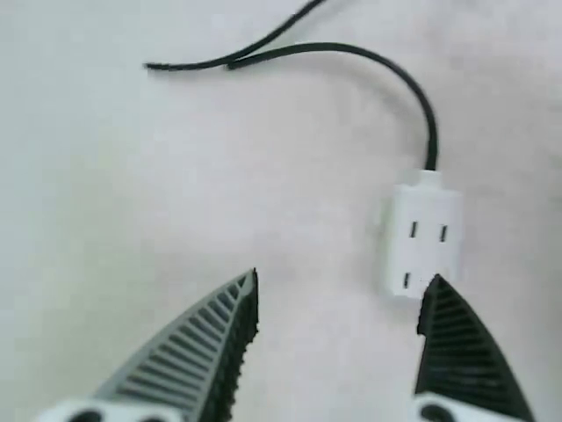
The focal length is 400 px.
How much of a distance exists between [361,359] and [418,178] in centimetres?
9.1

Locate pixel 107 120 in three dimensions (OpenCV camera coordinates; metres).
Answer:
(-0.097, -0.052, 0.222)

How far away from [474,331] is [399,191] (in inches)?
3.89

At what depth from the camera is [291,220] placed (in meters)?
0.199

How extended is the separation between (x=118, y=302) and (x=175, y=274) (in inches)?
1.62

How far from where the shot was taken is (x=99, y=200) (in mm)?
228

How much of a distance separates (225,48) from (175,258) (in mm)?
113

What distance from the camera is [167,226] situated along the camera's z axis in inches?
8.57

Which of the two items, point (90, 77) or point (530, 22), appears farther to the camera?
point (90, 77)

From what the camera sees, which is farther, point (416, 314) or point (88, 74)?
point (88, 74)

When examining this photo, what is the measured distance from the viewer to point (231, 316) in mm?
104

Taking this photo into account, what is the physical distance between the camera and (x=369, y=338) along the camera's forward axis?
19.3 cm

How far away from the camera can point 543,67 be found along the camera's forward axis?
0.542 ft

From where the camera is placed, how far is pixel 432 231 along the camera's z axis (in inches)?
7.16

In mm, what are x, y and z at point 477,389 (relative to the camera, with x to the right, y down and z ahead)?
(39, 35, 80)

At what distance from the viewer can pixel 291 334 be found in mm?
203

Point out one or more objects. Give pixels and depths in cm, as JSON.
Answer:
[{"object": "socket block", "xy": [423, 230], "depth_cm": 18.3}]
